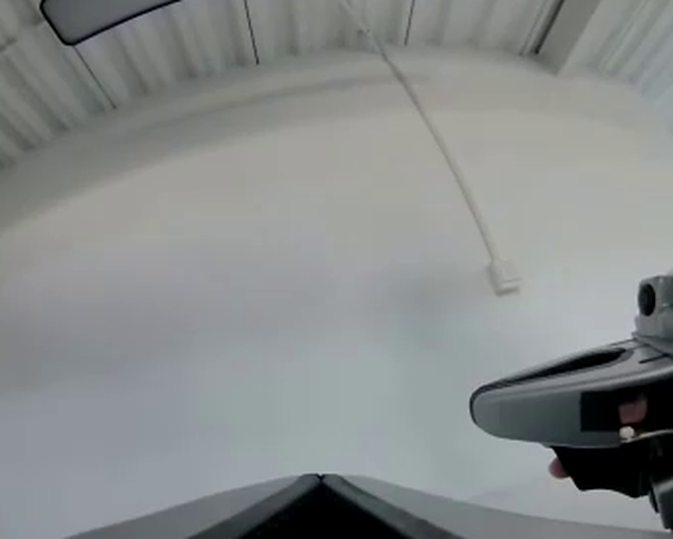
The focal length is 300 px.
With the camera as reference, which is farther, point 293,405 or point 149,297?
point 149,297

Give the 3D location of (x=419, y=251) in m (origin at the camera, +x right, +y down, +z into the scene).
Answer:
(0.240, -0.055, 0.866)

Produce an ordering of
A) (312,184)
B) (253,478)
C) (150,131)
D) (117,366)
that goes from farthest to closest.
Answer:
(150,131) → (312,184) → (117,366) → (253,478)

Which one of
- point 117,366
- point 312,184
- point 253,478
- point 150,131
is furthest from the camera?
point 150,131

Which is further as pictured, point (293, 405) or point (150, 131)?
point (150, 131)

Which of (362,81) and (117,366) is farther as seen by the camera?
(362,81)

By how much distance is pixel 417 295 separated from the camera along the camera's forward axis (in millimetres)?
813

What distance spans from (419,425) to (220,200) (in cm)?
89.1

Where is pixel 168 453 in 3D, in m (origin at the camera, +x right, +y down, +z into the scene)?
(-0.450, 0.473, 0.625)

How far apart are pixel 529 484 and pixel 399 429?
1.383ft

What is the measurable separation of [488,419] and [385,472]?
25.12 inches

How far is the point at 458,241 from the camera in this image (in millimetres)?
883

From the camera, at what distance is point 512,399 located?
0.442 feet

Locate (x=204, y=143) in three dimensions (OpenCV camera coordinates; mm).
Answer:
(-477, -481, 1041)

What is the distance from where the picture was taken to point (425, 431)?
2.191 feet

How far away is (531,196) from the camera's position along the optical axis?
96.8cm

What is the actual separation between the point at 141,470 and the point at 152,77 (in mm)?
1554

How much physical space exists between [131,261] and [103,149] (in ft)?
2.10

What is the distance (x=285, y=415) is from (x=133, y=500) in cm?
52.0

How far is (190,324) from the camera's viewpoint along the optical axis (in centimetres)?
76.9

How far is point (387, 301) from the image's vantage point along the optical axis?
804mm

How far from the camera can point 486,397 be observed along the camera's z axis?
0.15 meters

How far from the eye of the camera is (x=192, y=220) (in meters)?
0.91
